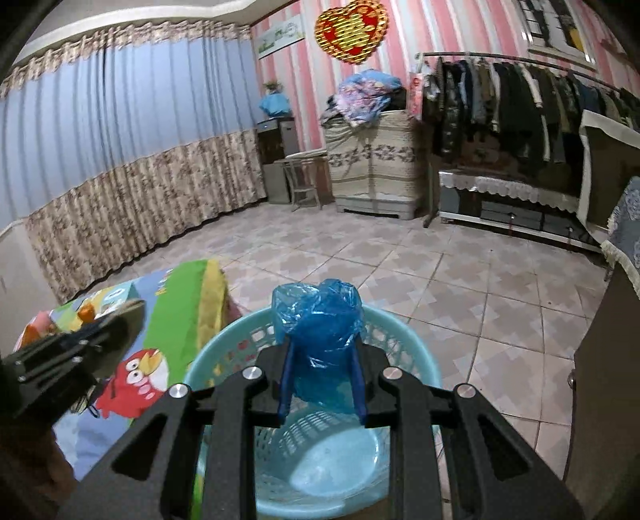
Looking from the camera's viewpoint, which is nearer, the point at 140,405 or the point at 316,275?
the point at 140,405

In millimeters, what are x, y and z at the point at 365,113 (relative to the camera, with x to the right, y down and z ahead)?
(321, -1075, 1524)

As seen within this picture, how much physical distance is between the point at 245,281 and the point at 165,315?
1.05 metres

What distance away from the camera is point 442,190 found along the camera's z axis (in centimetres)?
163.3

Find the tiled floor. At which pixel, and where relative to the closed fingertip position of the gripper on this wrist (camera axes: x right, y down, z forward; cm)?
(460, 280), offset (68.9, 5.1, 95.7)

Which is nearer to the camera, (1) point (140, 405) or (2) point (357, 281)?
(1) point (140, 405)

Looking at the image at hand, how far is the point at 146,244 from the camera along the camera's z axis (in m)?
2.04

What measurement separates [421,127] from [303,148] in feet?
4.87

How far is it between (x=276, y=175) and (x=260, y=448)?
2.76 meters

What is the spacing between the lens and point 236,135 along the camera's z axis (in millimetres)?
2488

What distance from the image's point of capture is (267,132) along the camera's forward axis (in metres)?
2.49

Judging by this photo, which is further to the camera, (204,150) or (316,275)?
(204,150)

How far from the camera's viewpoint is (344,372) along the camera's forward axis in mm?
103

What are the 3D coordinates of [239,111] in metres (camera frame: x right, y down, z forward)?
(-0.976, -1.803, 2.424)

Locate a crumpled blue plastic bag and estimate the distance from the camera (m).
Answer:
(317,317), 0.107 m

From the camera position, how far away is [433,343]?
79.5cm

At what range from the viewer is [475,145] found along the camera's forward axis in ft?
4.99

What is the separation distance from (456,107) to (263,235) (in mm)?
1736

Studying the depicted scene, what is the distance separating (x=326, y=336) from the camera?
0.10 metres
